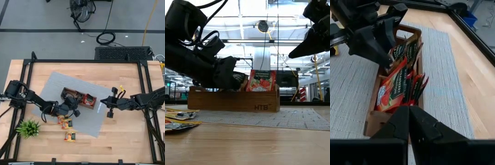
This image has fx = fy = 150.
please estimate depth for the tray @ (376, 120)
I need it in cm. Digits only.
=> 17.3
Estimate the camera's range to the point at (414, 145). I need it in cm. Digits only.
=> 8.7
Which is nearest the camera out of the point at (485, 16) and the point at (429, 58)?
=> point at (429, 58)
